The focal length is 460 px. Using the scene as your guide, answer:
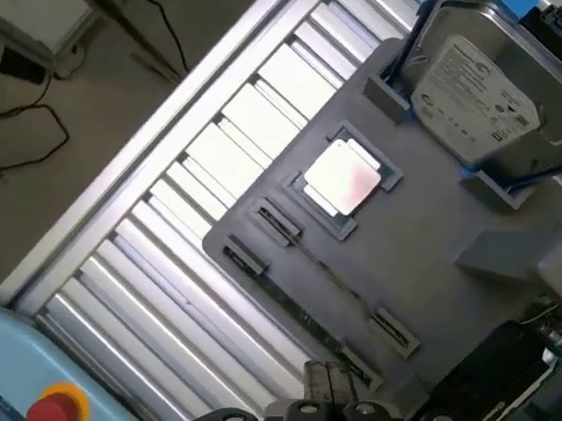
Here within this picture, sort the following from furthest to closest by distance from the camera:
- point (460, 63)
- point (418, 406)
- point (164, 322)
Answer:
point (164, 322) → point (418, 406) → point (460, 63)

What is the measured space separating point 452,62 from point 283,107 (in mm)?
144

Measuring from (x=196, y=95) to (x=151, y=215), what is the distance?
0.10 meters

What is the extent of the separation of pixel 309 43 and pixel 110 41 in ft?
3.65

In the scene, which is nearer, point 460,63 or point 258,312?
point 460,63

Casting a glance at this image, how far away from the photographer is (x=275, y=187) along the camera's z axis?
33.3cm

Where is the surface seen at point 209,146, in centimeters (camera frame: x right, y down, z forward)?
(-5.3, -4.7, 34.7)

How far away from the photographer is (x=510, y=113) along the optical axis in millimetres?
224

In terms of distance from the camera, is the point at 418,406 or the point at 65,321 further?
the point at 65,321

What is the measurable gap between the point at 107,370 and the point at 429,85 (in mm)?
305

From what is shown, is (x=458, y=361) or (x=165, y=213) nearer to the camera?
(x=458, y=361)

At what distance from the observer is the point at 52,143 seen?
1.29 meters

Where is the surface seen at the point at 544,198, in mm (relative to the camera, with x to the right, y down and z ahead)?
(186, -8, 317)

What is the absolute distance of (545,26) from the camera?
17.8cm

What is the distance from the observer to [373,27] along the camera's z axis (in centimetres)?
34.2

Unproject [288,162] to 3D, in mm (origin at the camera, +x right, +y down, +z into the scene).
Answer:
(6, -34, 333)

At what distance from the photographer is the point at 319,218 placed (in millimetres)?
319

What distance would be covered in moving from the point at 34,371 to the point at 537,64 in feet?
1.12

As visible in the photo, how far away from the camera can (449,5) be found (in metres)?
0.20

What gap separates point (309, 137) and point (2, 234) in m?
1.26

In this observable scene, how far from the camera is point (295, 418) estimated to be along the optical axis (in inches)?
3.97

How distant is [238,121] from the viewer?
1.134 feet

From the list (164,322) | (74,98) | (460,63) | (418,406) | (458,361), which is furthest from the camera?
(74,98)
